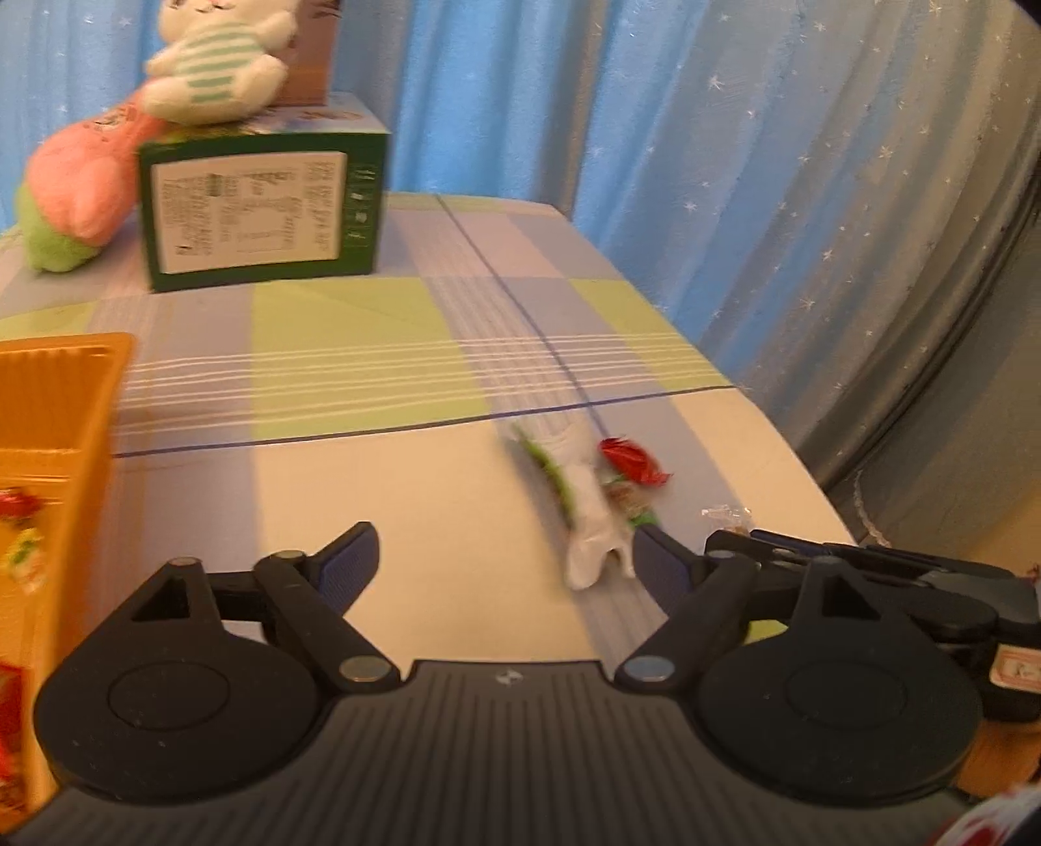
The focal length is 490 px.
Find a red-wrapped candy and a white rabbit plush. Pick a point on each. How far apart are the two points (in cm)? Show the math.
Red-wrapped candy: at (626, 456), depth: about 29.5 cm
White rabbit plush: at (218, 71), depth: about 24.8 cm
Gap across the image: about 40.5 cm
Depth gap = 29.5 - 24.8 = 4.7 cm
Straight-line distance = sqrt(gap across the image^2 + depth gap^2) = sqrt(40.5^2 + 4.7^2) = 40.8 cm
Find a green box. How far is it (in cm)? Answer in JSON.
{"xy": [276, 195], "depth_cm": 31.8}
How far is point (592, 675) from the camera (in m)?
0.06
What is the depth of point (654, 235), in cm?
75.6
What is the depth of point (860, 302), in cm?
80.0
